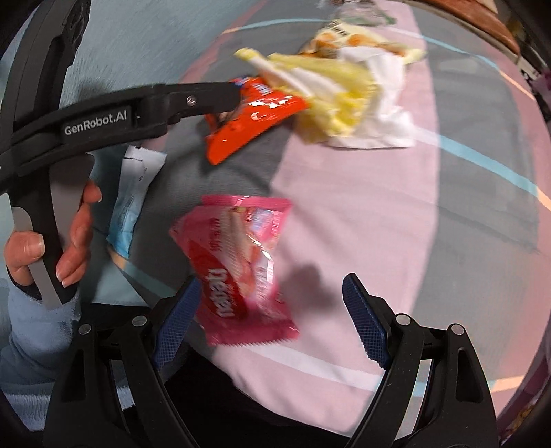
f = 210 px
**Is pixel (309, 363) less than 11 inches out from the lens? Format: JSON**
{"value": true}

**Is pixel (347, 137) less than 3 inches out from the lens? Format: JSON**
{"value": false}

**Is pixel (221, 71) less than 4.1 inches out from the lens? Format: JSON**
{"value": false}

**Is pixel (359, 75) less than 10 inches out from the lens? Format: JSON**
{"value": true}

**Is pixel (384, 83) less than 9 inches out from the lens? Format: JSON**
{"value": true}

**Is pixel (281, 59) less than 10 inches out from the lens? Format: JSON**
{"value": true}

